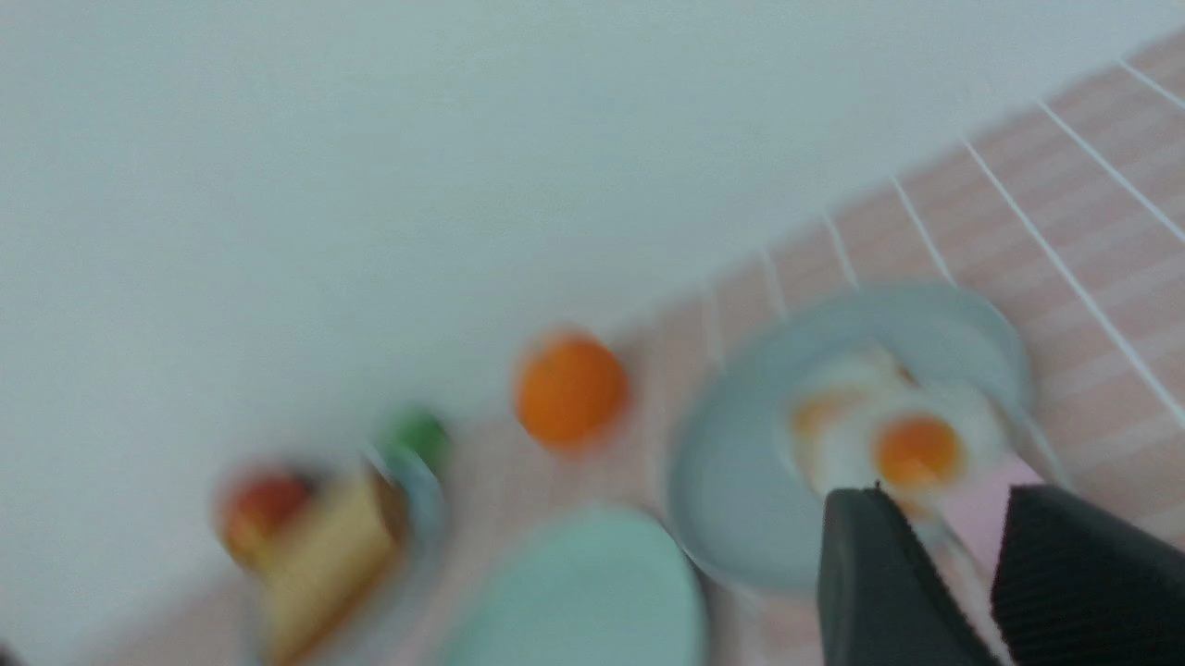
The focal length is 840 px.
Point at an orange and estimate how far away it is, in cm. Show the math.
Pixel: (574, 385)
Edge pixels: (527, 430), (607, 348)
Size in the image = √((607 − 527)² + (430 − 348)²) = 115 px
Physical size ≈ 7.4 cm
Distance = focal length × physical size ÷ size in the image = 840 × 7.4 ÷ 115 = 54.1 cm
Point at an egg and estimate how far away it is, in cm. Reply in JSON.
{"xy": [923, 436], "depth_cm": 35.9}
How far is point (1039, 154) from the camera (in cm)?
46.5
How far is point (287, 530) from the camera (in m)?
0.649
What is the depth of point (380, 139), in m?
0.562
